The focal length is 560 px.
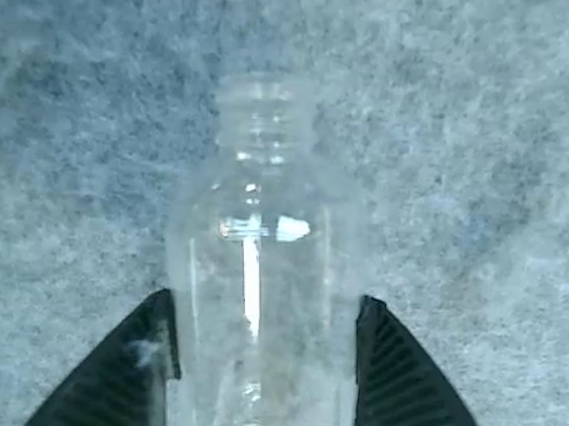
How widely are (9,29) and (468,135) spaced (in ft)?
0.348

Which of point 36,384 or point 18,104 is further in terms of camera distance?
point 36,384

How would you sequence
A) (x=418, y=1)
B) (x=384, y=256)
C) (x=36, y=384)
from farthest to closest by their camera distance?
(x=36, y=384) → (x=384, y=256) → (x=418, y=1)

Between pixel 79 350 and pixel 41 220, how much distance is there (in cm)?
4.0

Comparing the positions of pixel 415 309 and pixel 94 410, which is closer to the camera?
pixel 94 410

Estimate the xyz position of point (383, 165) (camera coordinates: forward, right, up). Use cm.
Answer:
(13.5, 2.4, 1.1)

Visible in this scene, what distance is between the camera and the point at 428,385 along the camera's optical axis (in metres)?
0.094

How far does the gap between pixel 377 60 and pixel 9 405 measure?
14.4 cm

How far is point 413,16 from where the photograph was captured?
12.1 centimetres

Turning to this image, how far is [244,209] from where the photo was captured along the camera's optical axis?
13.0cm

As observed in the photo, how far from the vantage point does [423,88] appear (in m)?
0.127

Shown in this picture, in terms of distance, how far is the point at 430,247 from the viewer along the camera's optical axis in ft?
0.471

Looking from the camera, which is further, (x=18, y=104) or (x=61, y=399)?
(x=18, y=104)

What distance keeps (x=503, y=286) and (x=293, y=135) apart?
0.069 meters

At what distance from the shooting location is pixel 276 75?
0.415 ft

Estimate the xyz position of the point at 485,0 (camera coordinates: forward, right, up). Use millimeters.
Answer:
(119, 43, 45)

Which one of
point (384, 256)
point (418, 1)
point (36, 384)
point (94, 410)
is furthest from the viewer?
point (36, 384)

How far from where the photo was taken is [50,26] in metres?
0.124

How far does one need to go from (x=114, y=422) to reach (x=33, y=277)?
7.8cm

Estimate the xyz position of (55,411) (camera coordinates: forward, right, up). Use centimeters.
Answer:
(8.5, -3.4, -3.0)

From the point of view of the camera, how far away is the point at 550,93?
127 mm

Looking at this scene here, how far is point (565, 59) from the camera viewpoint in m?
0.124

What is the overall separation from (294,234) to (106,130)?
51mm
